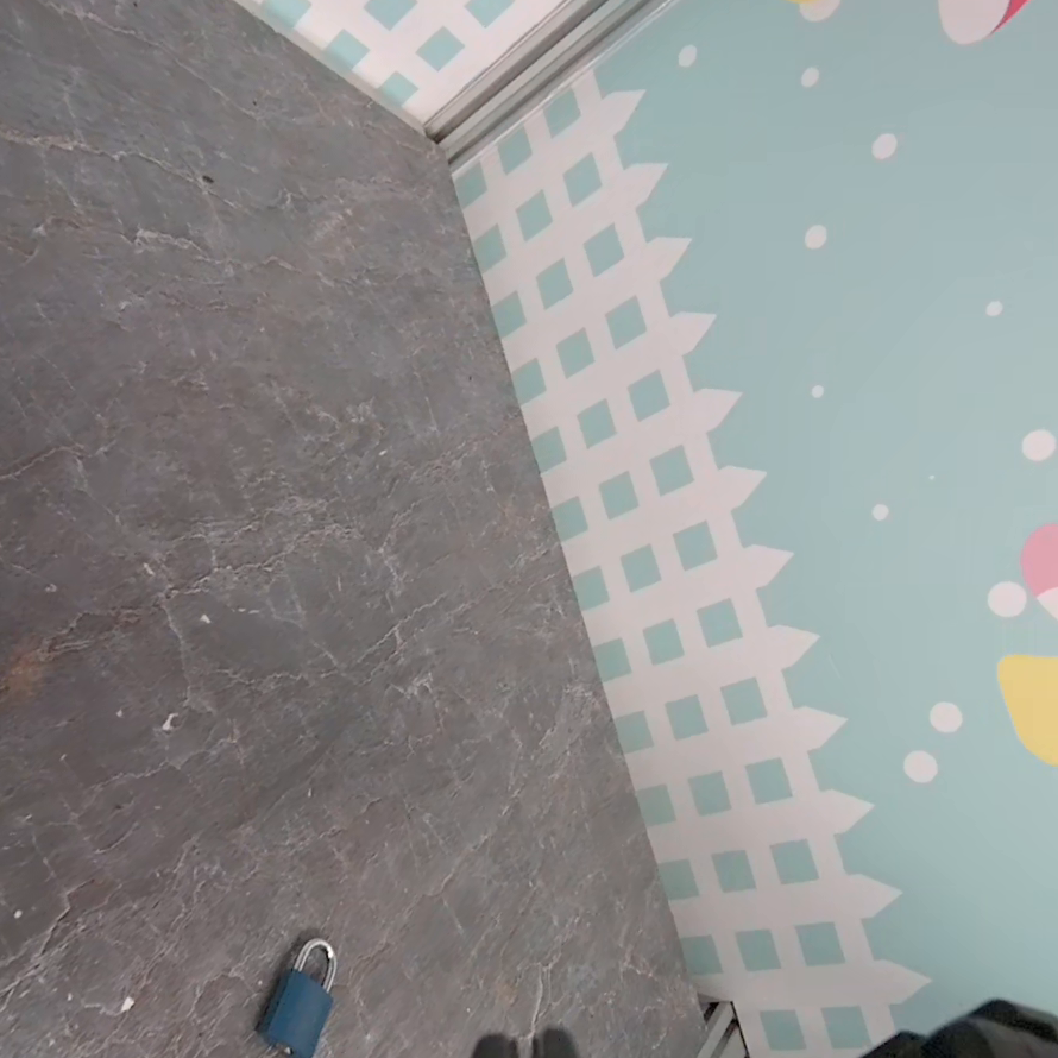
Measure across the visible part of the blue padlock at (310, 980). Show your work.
Physical span ~ 4.7 cm
Edge pixels: (280, 1053), (327, 940)
Span in the image = sqrt((327 - 280)**2 + (1053 - 940)**2) = 122 px
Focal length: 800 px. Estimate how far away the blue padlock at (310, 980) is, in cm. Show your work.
Depth = focal length * physical span / span in the image = 800 * 4.7 / 122 = 30.8 cm
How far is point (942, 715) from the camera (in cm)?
55.2
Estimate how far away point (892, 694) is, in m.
0.566
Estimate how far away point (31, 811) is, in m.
0.264
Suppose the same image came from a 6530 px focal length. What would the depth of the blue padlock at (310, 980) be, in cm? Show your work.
Depth = focal length * physical span / span in the image = 6530 * 4.7 / 122 = 251.6 cm
